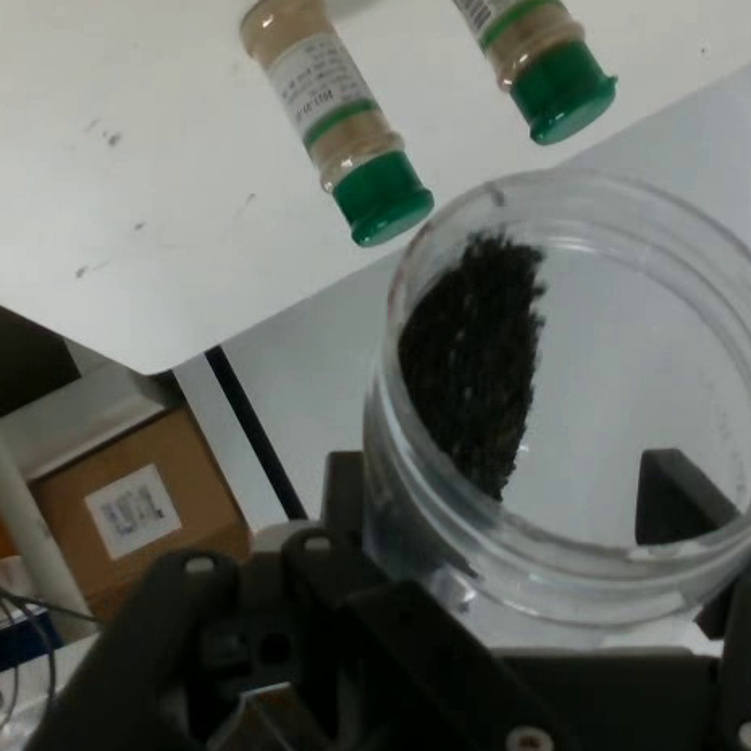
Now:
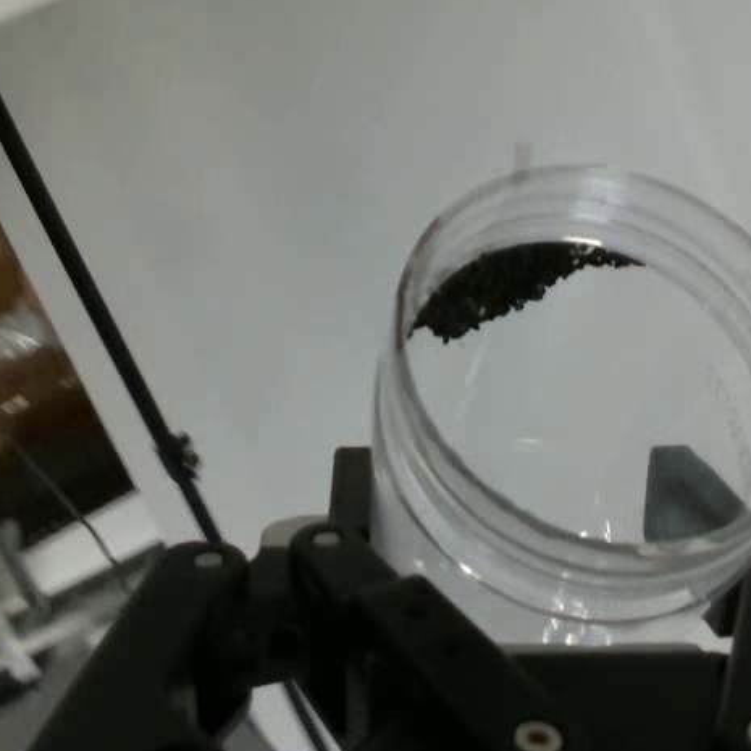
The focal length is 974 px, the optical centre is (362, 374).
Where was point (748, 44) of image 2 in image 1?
out of view
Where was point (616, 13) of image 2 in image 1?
out of view
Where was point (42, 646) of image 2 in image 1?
out of view
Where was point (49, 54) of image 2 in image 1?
[275, 345]
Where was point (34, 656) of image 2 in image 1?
out of view
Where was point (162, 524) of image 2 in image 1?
out of view
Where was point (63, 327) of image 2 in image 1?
hidden
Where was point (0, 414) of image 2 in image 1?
hidden
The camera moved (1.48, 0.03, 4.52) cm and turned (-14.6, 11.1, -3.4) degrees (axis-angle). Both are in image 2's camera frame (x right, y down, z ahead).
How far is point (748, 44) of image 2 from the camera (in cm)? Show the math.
Same point in image 1: out of view, so can't triangulate
Estimated depth ≈ 96.4 cm
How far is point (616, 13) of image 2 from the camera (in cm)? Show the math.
Same point in image 1: out of view, so can't triangulate
Estimated depth ≈ 98.0 cm
